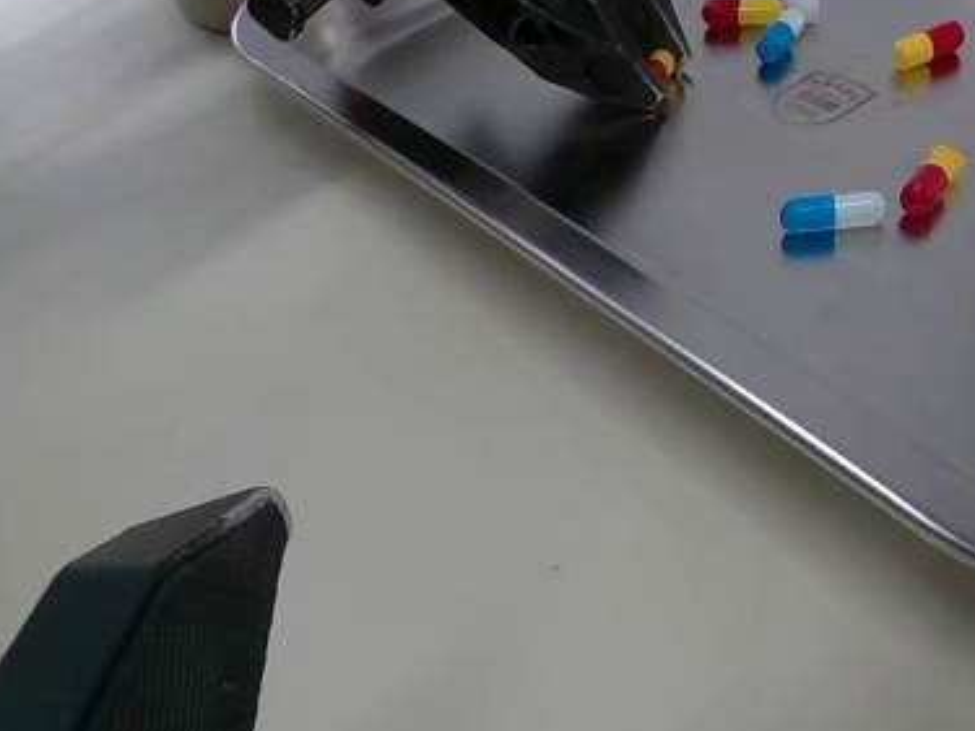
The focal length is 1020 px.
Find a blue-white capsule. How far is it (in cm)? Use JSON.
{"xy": [822, 212], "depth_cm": 21.4}
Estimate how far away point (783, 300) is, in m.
0.208
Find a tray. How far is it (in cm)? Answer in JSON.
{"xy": [960, 342], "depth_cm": 19.3}
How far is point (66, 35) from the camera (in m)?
0.379
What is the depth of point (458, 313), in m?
0.229
